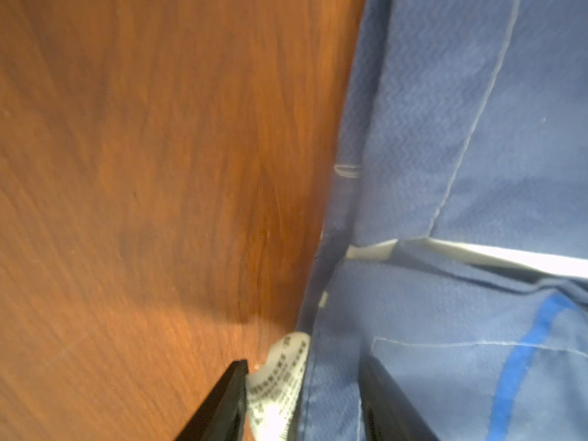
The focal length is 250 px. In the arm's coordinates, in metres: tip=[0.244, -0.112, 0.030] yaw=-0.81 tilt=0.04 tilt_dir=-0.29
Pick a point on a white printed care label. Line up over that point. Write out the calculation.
White printed care label: at (273, 384)
Where the gripper would land: (308, 361)
Error right in the picture ≈ -0.012 m
Error up in the picture ≈ 0.003 m
Picture right, in the arm's axes = (cos(yaw), sin(yaw)) = (cos(-0.81), sin(-0.81)) = (0.689, -0.724)
Picture up, in the arm's axes = (-sin(yaw), cos(yaw)) = (0.724, 0.689)
Move = error right × picture right + error up × picture up = -0.012 × (0.689, -0.724) + 0.003 × (0.724, 0.689) = (-0.006, 0.011) m
Goal = tip + move = (0.244, -0.112) + (-0.006, 0.011) = (0.238, -0.101) m
Length of the move = √((-0.006)² + 0.011²) = 0.013 m
Already lined up (within 0.02 m)? 0.013 < 0.02, so yes
